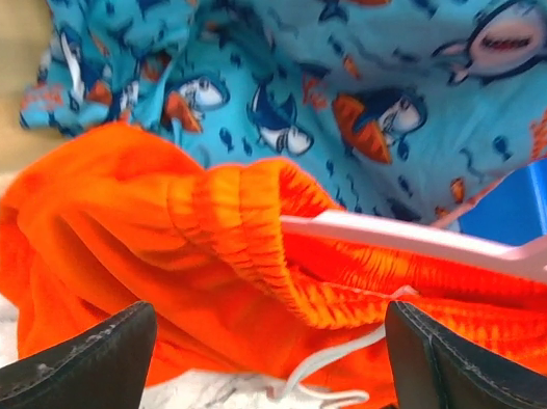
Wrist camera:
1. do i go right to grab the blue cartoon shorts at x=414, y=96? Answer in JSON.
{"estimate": true}
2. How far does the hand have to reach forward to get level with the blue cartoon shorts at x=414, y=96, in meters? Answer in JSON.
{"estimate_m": 0.196}
